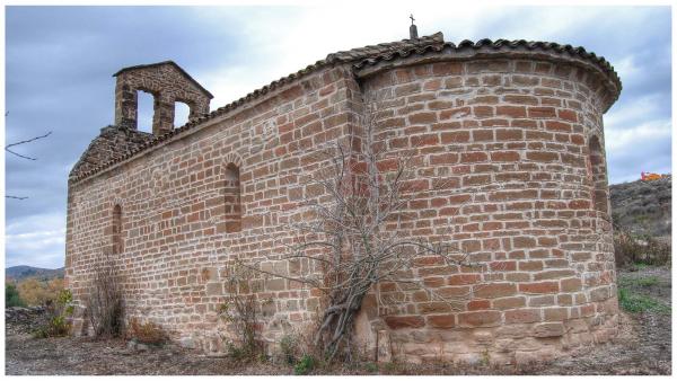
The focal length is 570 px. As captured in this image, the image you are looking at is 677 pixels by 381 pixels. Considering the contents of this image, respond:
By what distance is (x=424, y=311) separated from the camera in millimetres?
6508

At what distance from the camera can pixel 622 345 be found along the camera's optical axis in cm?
689

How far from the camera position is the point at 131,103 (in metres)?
13.3

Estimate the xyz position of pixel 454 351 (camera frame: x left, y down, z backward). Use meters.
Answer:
(-1.30, 1.81, -6.36)

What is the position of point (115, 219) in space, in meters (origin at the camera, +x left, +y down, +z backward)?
(4.47, 0.58, -11.35)

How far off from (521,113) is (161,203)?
20.6 ft

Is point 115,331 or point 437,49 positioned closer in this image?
point 437,49

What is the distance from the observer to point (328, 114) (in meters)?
7.09

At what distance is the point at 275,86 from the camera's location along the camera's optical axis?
773 cm

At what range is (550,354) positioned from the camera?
6.29 meters

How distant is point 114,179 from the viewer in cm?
1140

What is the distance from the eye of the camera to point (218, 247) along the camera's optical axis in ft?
28.1

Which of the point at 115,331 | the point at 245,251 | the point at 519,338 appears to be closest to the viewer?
the point at 519,338

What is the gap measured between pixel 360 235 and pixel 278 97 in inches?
102

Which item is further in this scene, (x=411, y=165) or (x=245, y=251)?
(x=245, y=251)

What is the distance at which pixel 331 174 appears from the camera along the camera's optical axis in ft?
22.9

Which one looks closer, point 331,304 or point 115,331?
point 331,304

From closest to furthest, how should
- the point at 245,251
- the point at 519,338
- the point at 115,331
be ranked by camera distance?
the point at 519,338, the point at 245,251, the point at 115,331

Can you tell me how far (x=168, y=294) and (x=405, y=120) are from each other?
17.3ft

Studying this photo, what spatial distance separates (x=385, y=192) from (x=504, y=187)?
139 cm

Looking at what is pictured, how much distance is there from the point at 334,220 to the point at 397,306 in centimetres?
128

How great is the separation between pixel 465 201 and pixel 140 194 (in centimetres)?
654

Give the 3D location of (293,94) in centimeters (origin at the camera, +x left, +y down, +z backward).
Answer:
(60, -130, -761)
